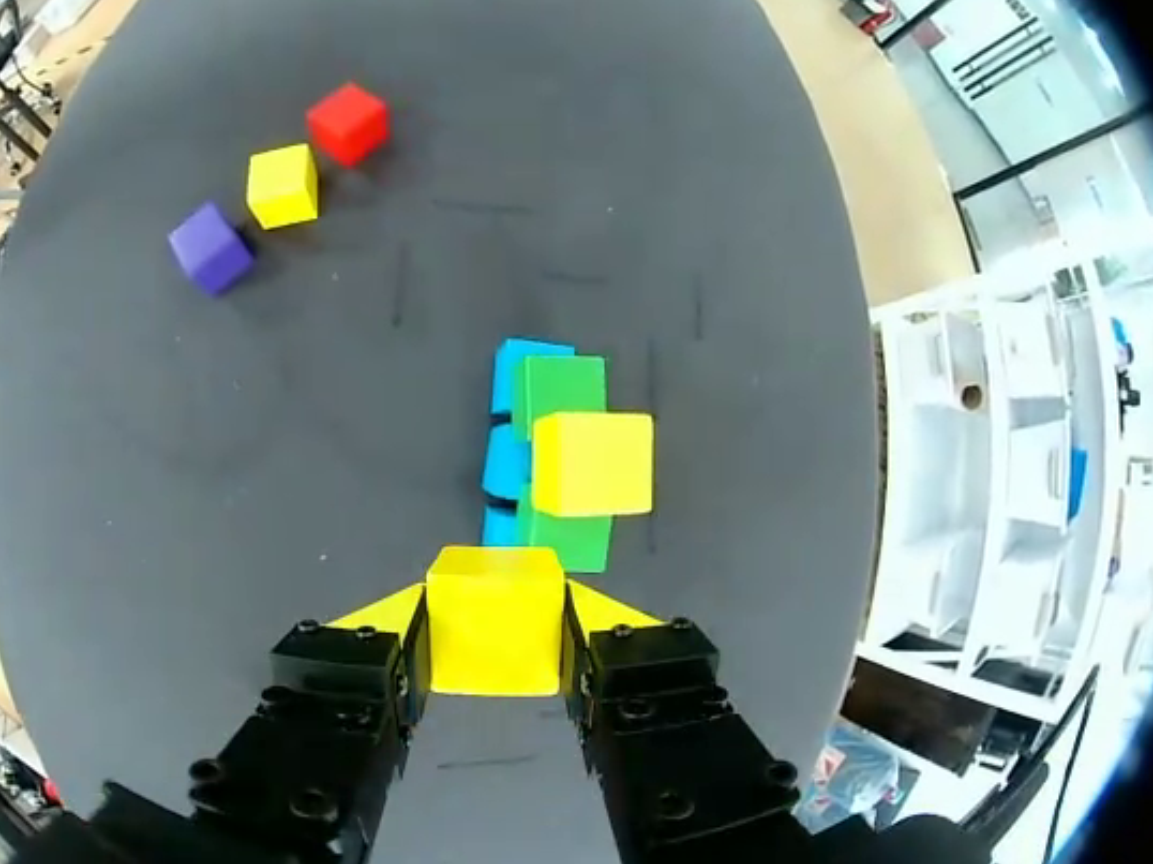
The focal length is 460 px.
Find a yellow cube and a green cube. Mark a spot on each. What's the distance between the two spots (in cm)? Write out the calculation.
Yellow cube: pixel (594, 455), depth ≈ 12.6 cm
Green cube: pixel (551, 384), depth ≈ 15.7 cm
Offset in the image plane ≈ 2.4 cm
Depth offset = 15.7 - 12.6 = 3.1 cm
Distance = sqrt(offset in the image plane^2 + depth offset^2) = sqrt(2.4^2 + 3.1^2) = 3.9 cm
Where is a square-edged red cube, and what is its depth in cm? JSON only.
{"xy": [348, 127], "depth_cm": 17.7}
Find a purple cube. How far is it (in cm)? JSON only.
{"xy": [213, 256], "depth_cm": 16.3}
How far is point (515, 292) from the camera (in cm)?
21.6
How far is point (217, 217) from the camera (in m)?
0.162
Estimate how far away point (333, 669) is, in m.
0.063
